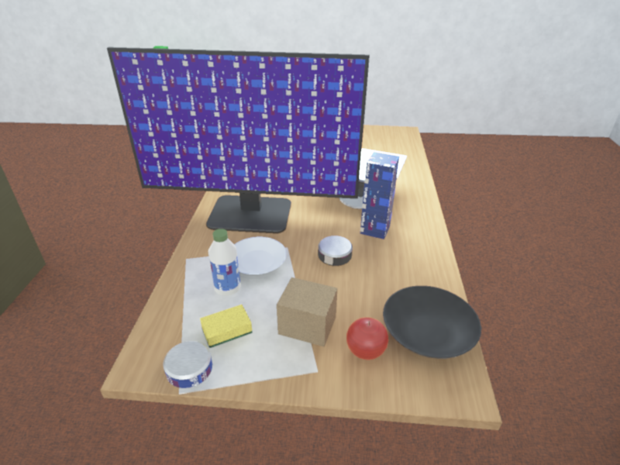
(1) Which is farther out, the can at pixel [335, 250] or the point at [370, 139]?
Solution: The point at [370, 139].
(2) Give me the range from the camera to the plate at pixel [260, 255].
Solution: Approx. 1092 mm.
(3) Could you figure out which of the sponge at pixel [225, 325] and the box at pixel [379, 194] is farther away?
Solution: The box.
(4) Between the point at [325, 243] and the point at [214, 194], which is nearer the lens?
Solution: The point at [325, 243].
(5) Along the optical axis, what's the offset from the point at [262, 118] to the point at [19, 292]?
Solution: Approx. 1223 mm.
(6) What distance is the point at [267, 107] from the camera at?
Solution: Approx. 1053 mm.
